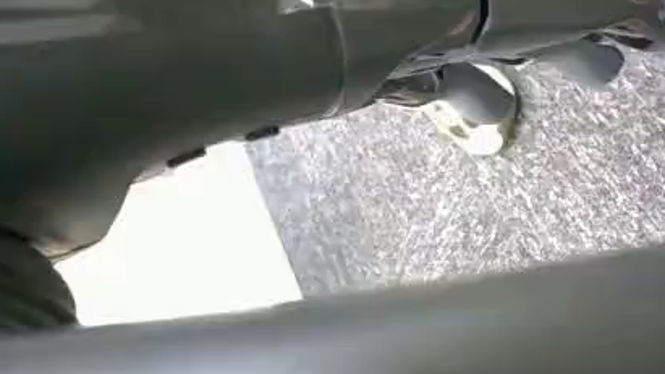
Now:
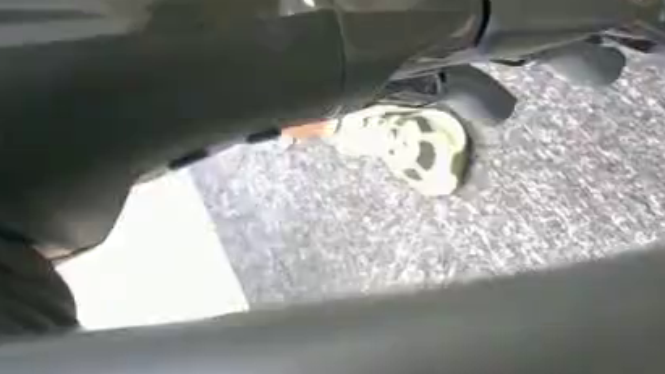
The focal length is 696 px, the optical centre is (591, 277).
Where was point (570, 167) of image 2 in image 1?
[622, 133]
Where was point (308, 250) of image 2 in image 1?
[348, 202]
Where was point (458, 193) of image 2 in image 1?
[503, 154]
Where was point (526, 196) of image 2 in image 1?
[574, 161]
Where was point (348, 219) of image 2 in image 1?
[389, 174]
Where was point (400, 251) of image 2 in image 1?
[440, 210]
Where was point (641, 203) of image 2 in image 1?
out of view
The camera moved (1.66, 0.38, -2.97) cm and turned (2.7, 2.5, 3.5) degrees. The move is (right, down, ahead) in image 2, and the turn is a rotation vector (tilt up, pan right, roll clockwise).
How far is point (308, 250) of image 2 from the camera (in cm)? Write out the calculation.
In image 1: (348, 202)
Lens distortion: small
Corrected for the turn = (348, 202) rotated by (-2.7, -2.5, -3.5) degrees = (311, 250)
Disparity in x = 311 - 308 = 3 px, too small to triangulate
Estimated depth: about 115.1 cm
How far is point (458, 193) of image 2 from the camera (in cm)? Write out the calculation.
In image 1: (503, 154)
Lens distortion: small
Corrected for the turn = (503, 154) rotated by (-2.7, -2.5, -3.5) degrees = (466, 193)
Disparity in x = 466 - 458 = 8 px, too small to triangulate
Estimated depth: about 90.8 cm
